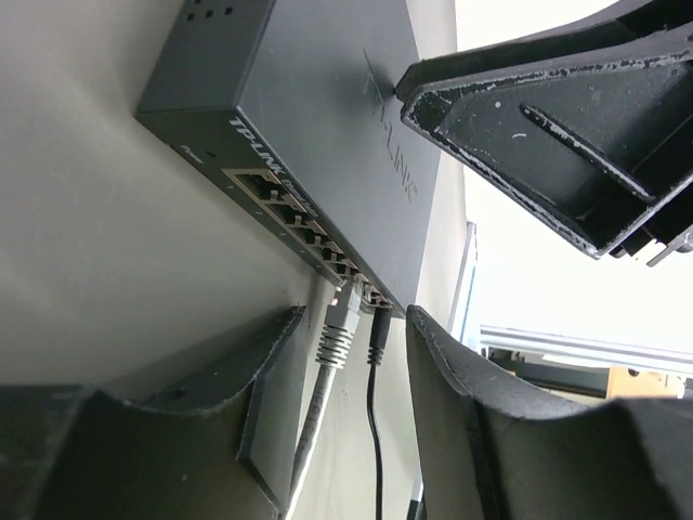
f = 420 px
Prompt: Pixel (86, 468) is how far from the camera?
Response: approx. 38 millimeters

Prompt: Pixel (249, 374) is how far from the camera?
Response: approx. 86 millimeters

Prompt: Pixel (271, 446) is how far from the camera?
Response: approx. 96 millimeters

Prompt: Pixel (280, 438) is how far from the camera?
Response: approx. 107 millimeters

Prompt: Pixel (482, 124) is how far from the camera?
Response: approx. 129 millimeters

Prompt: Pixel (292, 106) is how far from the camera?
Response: approx. 89 millimeters

